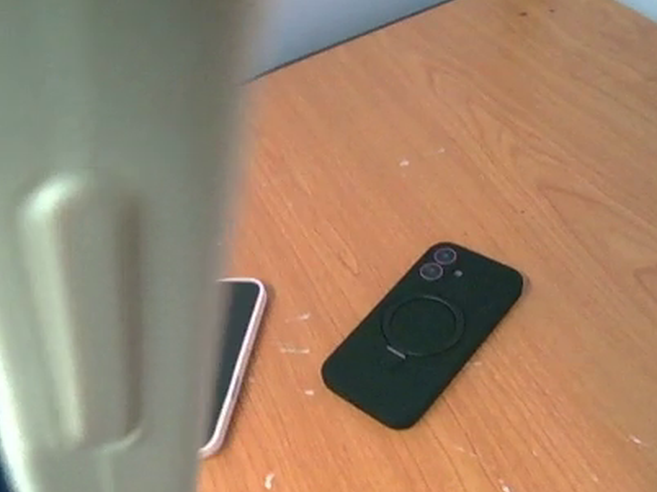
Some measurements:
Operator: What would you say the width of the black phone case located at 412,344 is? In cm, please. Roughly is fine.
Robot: About 7 centimeters.
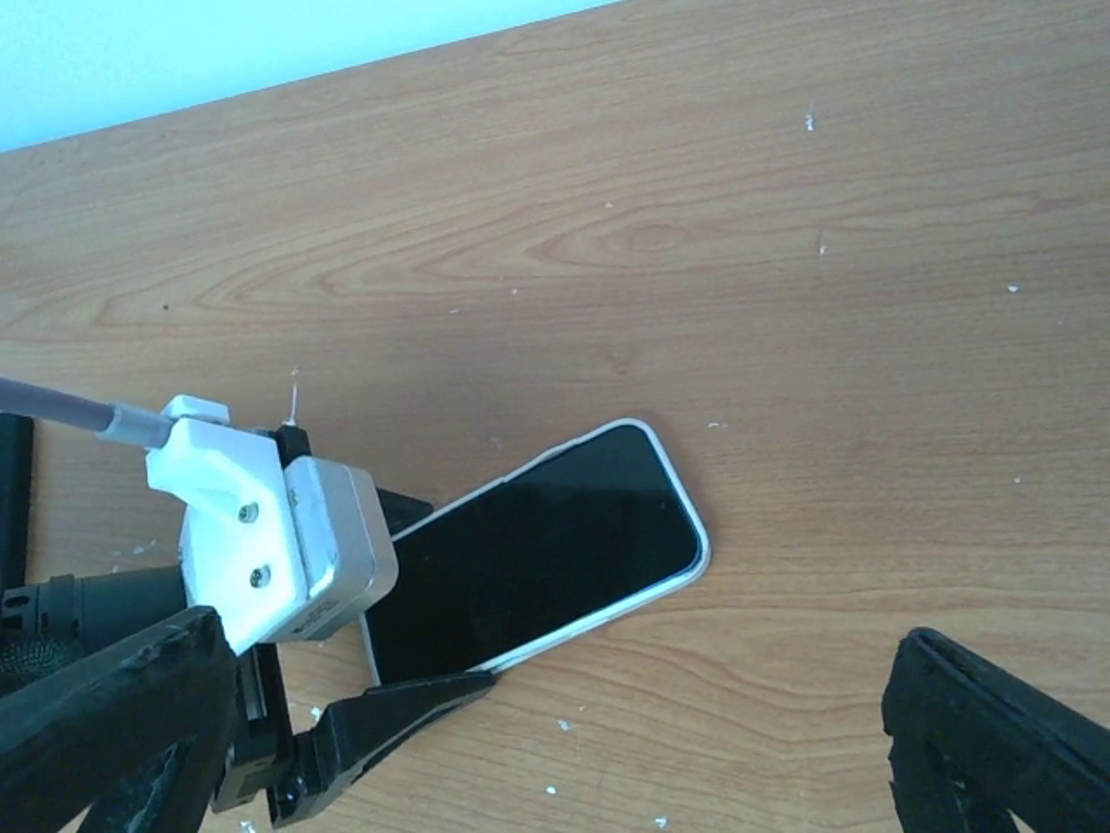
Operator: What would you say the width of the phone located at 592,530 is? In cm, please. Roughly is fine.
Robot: About 8 centimeters.
